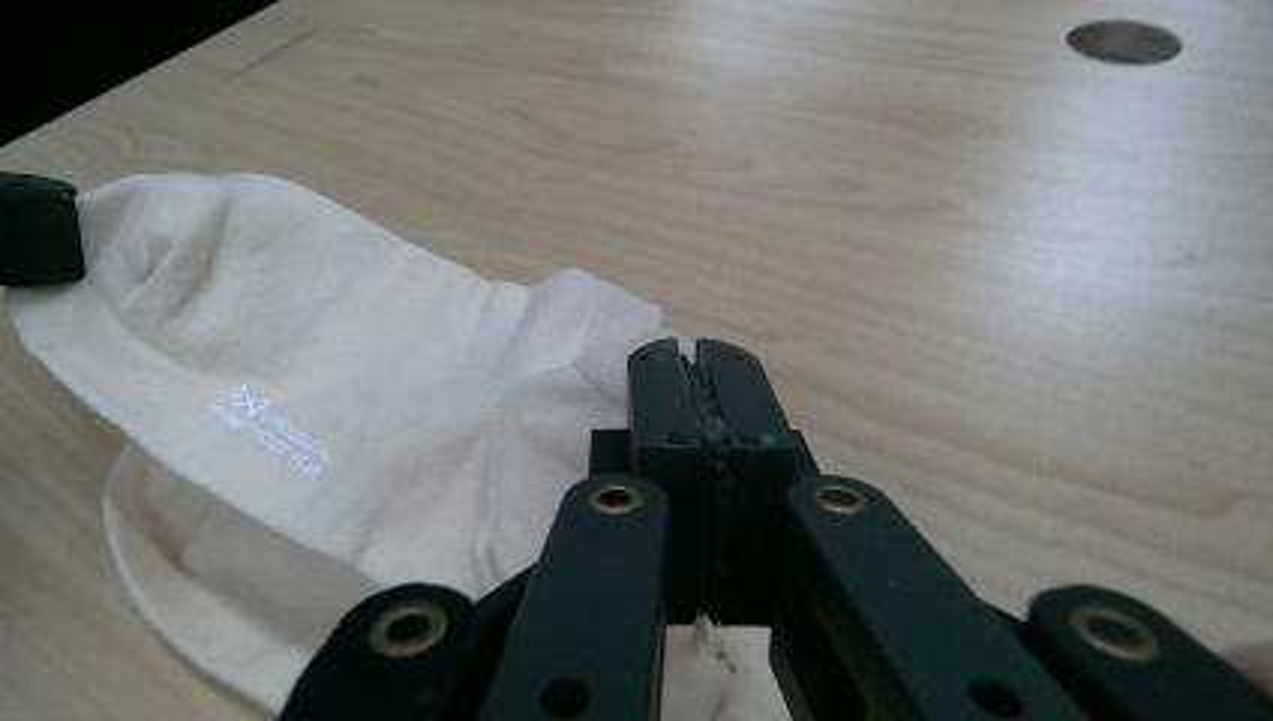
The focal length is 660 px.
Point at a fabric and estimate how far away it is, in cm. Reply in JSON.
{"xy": [355, 398], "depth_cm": 16.4}
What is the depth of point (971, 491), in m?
0.18
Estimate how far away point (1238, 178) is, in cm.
25.2
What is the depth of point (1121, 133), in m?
0.28
